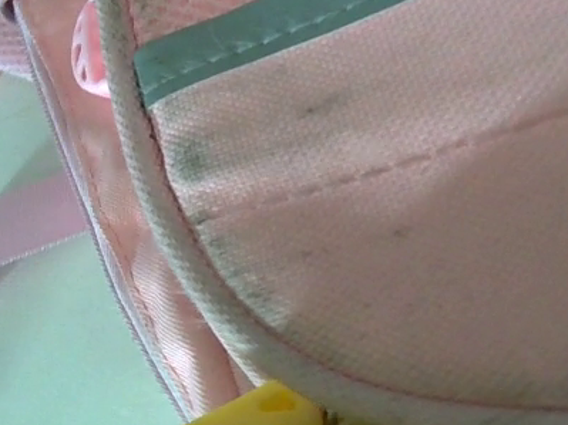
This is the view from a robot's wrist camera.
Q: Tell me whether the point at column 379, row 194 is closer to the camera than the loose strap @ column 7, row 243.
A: Yep
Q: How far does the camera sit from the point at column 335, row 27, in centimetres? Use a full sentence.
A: The point at column 335, row 27 lies at roughly 10.0 centimetres from the camera.
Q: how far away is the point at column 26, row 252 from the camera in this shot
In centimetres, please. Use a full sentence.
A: The point at column 26, row 252 is at a depth of 21.8 centimetres.
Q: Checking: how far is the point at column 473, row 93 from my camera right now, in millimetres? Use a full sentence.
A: The z-distance from the camera to the point at column 473, row 93 is 93 millimetres.
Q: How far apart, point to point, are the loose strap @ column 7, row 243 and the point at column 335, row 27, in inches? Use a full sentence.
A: As the crow flies, the loose strap @ column 7, row 243 to the point at column 335, row 27 is 6.7 inches.
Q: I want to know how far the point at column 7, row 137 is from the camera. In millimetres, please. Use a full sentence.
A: The camera is separated from the point at column 7, row 137 by 225 millimetres.
